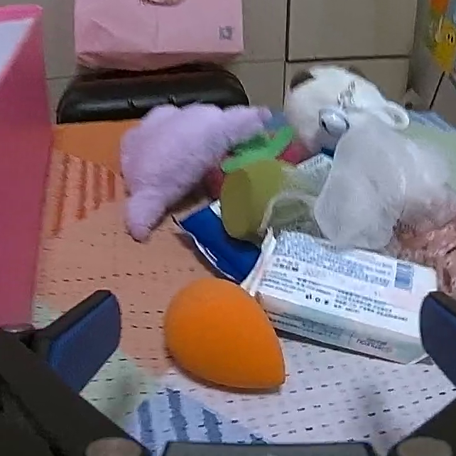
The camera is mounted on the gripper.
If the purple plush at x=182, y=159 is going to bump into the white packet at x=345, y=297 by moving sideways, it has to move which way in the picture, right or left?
right

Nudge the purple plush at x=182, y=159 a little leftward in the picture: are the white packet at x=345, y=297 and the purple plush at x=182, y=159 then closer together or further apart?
further apart

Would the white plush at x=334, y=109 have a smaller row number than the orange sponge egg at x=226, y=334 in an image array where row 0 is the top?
yes

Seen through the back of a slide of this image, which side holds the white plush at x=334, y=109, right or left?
left

